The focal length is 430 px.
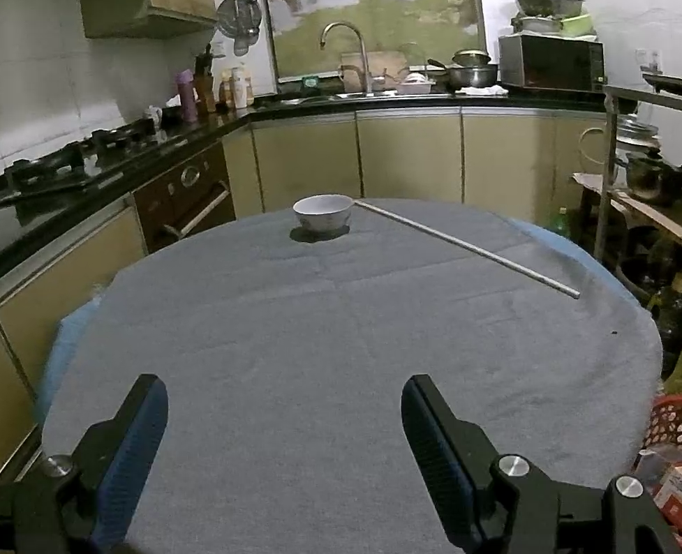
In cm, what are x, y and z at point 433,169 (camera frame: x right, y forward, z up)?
(38.9, 170.2, 43.7)

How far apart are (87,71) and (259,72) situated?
3.151 ft

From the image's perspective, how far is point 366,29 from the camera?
1984mm

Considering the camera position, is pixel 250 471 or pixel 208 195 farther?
pixel 208 195

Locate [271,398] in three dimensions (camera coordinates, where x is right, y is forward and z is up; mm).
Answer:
(-72, 442, -130)

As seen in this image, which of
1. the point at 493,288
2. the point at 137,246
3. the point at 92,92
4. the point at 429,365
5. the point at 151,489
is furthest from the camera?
the point at 92,92

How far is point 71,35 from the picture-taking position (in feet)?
3.964

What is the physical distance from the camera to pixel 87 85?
1.352 metres

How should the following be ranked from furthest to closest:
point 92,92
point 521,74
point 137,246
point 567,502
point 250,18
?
point 250,18 → point 521,74 → point 92,92 → point 137,246 → point 567,502

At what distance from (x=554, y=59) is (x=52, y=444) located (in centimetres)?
211.8

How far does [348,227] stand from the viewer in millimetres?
853

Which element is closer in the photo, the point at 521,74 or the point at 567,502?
the point at 567,502

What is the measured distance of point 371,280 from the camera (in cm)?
66.0

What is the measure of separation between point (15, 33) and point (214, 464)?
4.732 feet

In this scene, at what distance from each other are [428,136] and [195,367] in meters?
1.436

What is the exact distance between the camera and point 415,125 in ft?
5.340

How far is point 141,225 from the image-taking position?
0.836 m

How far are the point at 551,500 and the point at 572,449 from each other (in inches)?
13.70

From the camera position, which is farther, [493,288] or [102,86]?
[102,86]

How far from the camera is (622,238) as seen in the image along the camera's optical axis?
1283 millimetres

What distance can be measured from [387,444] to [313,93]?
2057 mm

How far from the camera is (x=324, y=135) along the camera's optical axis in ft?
5.476

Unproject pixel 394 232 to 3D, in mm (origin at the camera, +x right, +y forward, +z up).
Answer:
(104, 815, 84)
